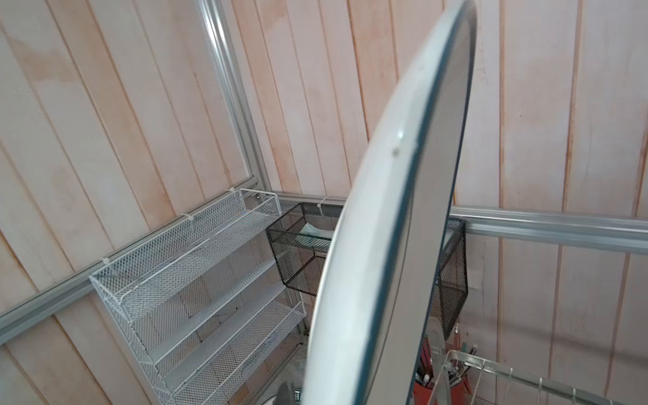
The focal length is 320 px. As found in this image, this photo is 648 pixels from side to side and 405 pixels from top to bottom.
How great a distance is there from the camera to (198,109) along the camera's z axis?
2.141 feet

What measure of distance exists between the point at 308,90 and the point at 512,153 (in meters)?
0.360

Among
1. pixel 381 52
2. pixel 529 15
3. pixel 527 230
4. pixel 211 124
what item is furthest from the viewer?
pixel 211 124

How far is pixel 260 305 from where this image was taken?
65.1 centimetres

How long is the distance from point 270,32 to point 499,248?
0.543m

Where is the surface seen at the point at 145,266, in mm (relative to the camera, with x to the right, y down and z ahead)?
(-307, 103, 526)

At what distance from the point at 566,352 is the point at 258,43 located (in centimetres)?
74.2

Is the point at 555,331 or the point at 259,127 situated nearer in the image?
the point at 555,331

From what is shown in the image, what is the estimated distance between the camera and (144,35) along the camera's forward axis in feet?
1.853

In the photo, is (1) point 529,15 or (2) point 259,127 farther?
(2) point 259,127

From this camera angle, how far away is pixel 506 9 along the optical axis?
0.421m

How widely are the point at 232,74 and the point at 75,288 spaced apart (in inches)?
18.70

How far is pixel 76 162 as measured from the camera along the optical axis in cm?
49.4

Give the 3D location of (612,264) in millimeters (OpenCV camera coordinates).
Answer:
(385, 80, 455)

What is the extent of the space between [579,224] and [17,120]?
0.769m

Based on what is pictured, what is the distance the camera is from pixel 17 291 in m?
0.442

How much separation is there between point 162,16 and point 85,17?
5.12 inches

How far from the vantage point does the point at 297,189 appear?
73.7cm

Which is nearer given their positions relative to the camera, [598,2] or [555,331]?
[598,2]

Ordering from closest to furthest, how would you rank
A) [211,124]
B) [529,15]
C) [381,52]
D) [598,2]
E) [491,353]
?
[598,2], [529,15], [381,52], [491,353], [211,124]

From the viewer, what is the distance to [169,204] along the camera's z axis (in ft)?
2.020

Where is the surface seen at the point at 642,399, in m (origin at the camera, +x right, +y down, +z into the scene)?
(0.462, 0.269, 0.490)

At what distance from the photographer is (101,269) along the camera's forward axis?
489 mm
